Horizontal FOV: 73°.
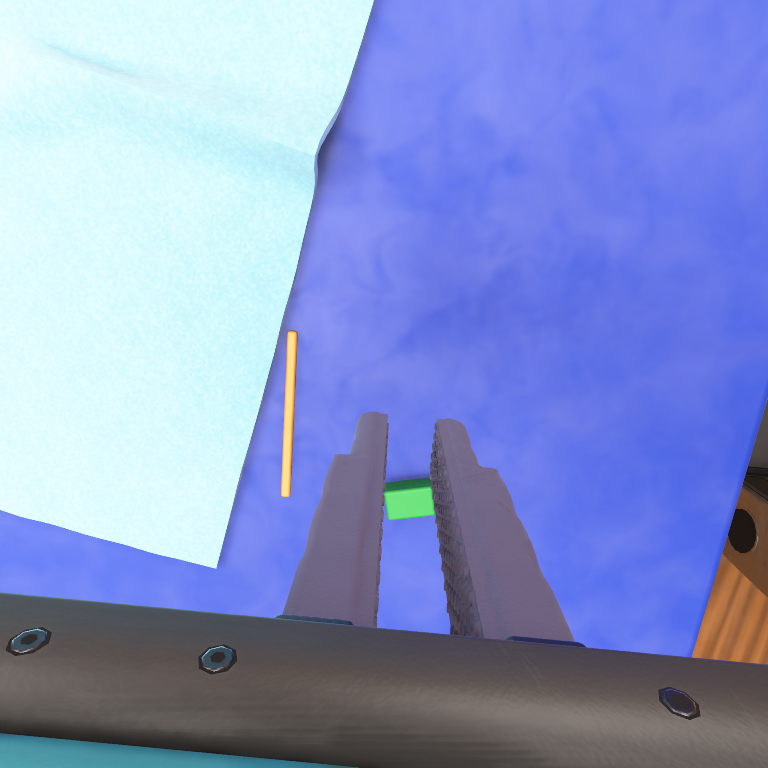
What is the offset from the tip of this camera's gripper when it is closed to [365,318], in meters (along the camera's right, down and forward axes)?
(-0.021, -0.062, 0.098)

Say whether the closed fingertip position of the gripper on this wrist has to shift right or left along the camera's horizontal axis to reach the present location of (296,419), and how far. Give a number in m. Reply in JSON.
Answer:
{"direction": "left", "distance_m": 0.064}

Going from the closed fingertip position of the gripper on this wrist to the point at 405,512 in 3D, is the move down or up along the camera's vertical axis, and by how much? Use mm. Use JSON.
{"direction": "down", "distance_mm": 55}

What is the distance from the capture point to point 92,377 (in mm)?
315

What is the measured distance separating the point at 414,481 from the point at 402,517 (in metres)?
0.023

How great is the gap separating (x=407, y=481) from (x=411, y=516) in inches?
0.84

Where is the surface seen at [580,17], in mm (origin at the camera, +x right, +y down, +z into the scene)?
(99, -184, 262)

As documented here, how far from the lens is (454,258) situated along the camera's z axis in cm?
29.5

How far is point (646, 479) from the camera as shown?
1.071 ft

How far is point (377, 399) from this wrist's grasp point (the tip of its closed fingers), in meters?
0.113

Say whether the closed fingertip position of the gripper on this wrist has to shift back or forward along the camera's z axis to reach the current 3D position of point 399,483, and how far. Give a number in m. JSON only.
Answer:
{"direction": "forward", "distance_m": 0.120}

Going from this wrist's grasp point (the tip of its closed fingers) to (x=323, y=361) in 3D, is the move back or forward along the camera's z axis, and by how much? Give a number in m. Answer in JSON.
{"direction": "forward", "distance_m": 0.106}

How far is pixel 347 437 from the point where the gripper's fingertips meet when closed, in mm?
123

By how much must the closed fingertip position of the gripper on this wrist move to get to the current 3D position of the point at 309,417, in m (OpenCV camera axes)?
(-0.056, -0.003, 0.115)

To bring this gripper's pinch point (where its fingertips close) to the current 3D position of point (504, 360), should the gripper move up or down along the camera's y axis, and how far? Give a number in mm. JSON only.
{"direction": "up", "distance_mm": 38}

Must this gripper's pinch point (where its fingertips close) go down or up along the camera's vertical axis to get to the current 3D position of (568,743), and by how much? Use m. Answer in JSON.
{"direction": "down", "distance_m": 0.017}

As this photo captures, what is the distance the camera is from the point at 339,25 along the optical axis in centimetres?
26.2

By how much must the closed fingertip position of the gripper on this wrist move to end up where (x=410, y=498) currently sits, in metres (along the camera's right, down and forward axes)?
(0.006, 0.046, 0.111)

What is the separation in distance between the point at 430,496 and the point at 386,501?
27 millimetres

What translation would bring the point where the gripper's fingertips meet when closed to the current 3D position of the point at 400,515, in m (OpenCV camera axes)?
(0.000, 0.057, 0.114)
